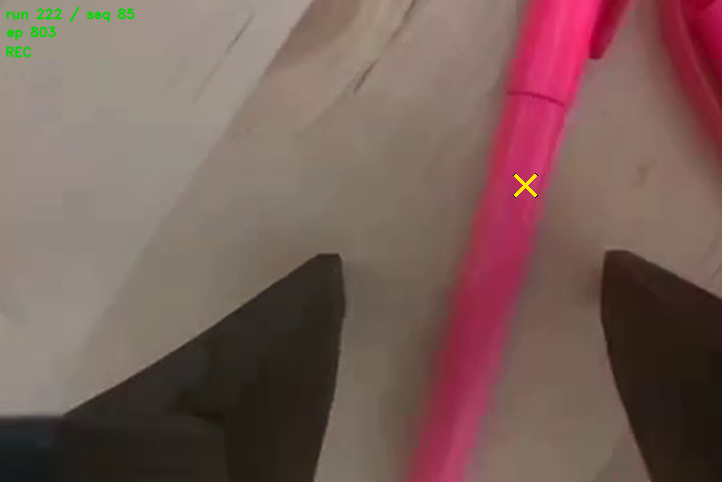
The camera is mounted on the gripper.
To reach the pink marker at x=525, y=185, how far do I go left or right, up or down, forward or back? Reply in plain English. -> 0.8 centimeters to the right, 1.6 centimeters up and 0.3 centimeters forward in the hand's frame.
